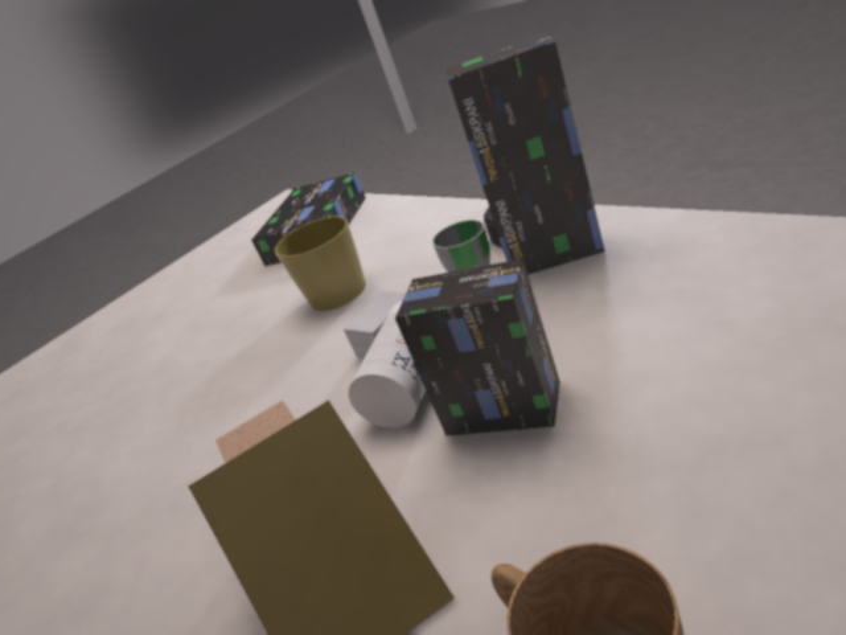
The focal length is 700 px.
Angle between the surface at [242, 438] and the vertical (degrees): 90
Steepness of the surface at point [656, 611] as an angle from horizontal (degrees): 90
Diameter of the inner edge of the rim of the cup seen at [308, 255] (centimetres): 8.4
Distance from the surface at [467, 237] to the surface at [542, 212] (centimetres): 10.6
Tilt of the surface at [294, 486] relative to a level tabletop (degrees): 42
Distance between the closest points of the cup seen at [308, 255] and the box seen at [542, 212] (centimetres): 16.3
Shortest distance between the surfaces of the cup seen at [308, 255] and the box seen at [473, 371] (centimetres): 23.9
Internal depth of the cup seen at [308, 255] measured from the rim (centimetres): 7.5
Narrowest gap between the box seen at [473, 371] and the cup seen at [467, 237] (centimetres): 16.7
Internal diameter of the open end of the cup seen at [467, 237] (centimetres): 5.3
